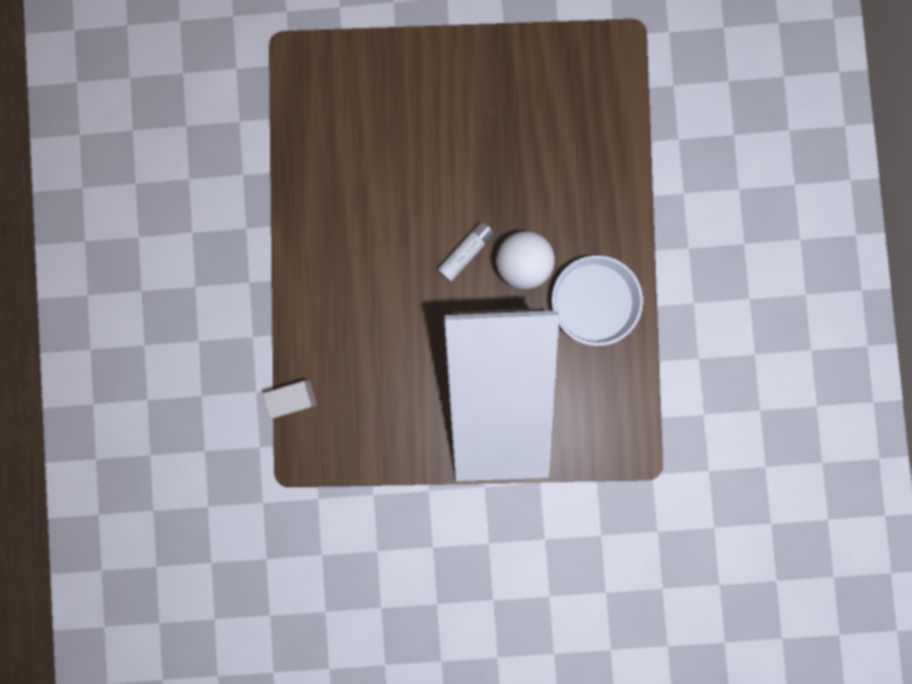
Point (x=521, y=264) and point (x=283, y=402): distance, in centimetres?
About 20.5 cm.
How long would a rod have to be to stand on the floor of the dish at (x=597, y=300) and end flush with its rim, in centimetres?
About 1.3 cm.
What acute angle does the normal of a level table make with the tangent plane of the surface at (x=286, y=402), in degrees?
About 90 degrees.
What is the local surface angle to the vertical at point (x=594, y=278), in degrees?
About 90 degrees.
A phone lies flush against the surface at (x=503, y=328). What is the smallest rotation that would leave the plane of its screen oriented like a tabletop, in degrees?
About 37 degrees.
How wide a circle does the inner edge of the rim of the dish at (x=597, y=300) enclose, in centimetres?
About 6.4 cm.
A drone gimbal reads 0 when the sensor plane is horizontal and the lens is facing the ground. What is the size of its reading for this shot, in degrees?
About 3 degrees.
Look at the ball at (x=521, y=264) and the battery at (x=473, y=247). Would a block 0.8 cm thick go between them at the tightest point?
Yes.
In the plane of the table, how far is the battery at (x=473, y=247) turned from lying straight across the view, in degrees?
About 48 degrees.
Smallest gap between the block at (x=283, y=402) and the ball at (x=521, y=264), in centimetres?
About 16.8 cm.
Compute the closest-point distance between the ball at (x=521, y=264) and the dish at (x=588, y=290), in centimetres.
About 0.7 cm.
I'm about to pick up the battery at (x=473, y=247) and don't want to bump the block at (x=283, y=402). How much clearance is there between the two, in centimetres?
About 13.2 cm.
